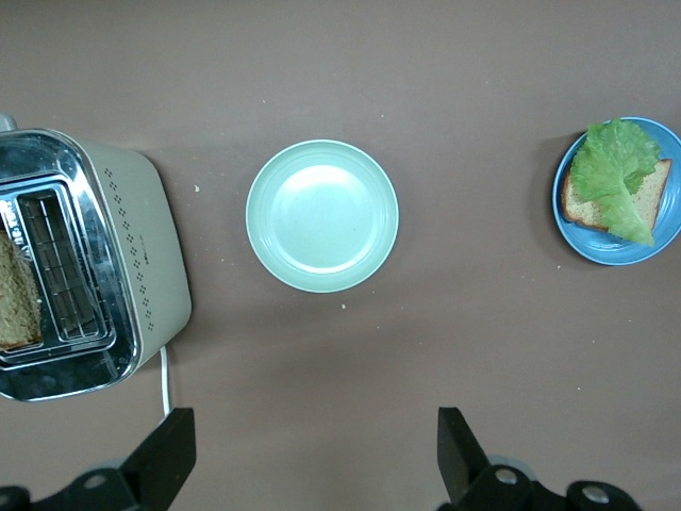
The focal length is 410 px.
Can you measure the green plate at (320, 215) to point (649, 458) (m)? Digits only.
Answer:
0.632
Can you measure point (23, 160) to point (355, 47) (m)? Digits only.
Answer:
0.392
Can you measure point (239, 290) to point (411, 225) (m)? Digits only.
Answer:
0.253
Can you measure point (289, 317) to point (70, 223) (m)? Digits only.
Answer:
0.294
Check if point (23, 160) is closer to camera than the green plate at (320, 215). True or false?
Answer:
True
